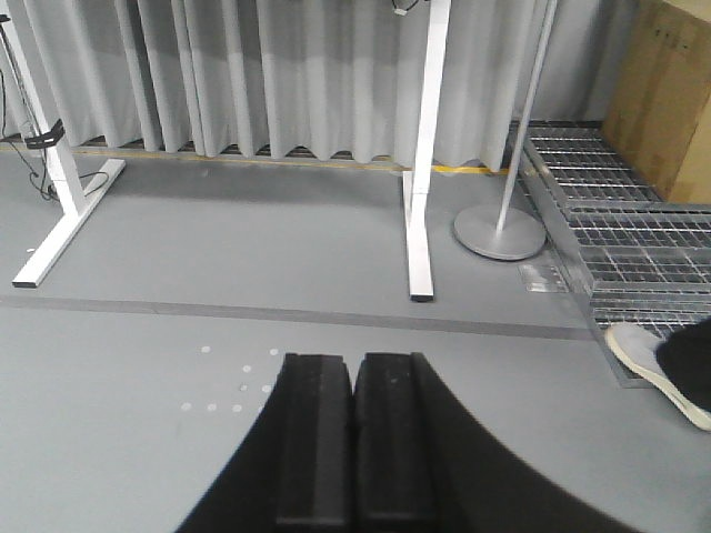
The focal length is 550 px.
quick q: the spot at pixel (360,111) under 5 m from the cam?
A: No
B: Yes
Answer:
B: Yes
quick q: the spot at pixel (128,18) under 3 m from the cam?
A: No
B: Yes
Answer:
B: Yes
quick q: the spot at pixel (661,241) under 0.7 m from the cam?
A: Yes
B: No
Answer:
B: No
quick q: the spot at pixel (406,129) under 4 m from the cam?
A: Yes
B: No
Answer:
A: Yes
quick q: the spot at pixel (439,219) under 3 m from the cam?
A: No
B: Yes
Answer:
B: Yes
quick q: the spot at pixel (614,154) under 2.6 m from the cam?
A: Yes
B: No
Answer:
A: Yes
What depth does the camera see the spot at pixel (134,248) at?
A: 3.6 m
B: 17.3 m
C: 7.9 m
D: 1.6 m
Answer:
D: 1.6 m
